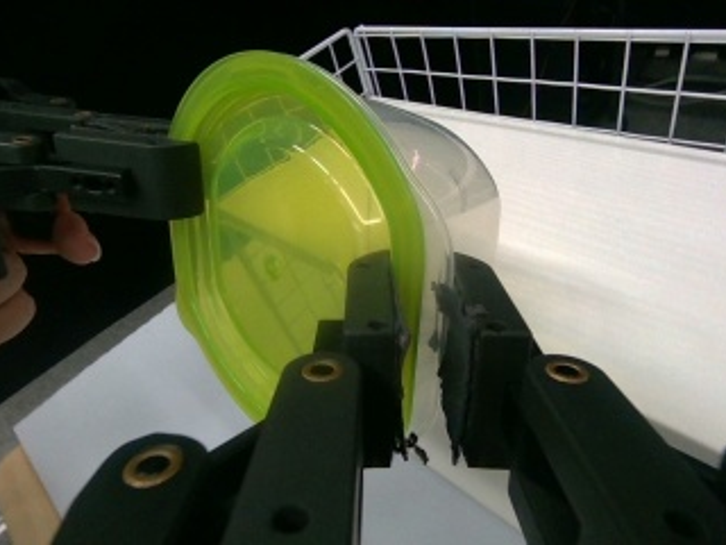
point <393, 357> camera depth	7 centimeters.
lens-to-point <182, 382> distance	49 centimeters.
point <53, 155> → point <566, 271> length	19 centimeters.
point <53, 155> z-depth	14 centimeters.
